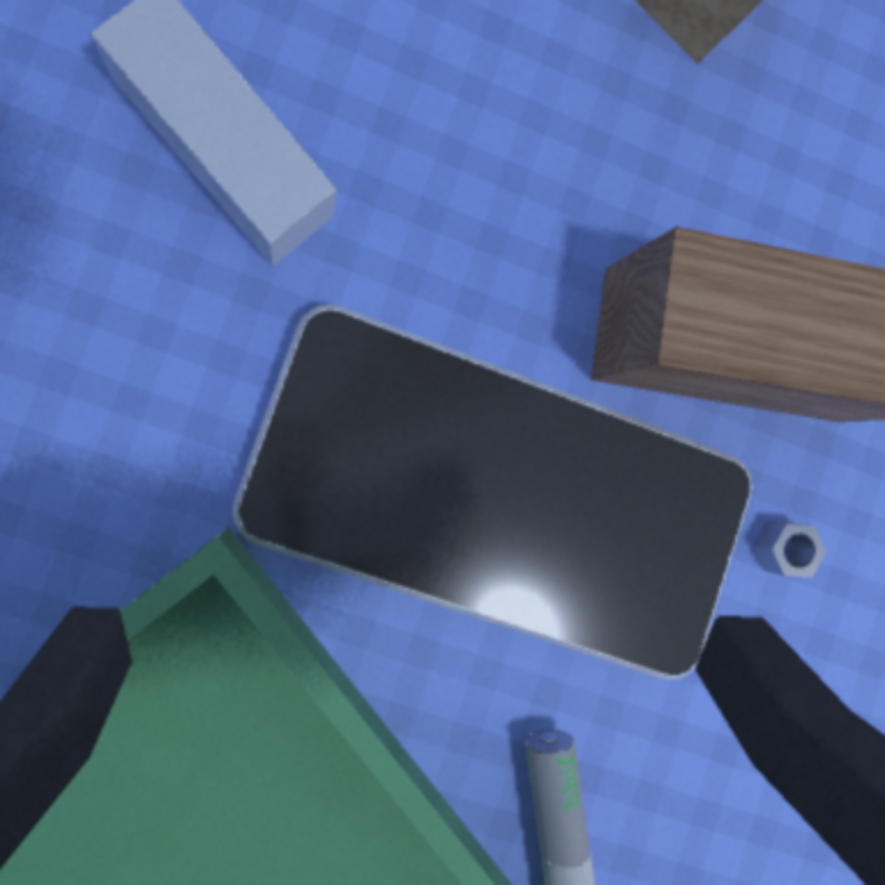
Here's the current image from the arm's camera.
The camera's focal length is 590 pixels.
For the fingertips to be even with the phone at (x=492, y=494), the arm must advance 2.8 inches.
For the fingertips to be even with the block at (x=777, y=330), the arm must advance 3.0 inches.
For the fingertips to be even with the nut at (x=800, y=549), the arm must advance 3.0 inches.
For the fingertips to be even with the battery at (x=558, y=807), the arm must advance 1.0 inches.
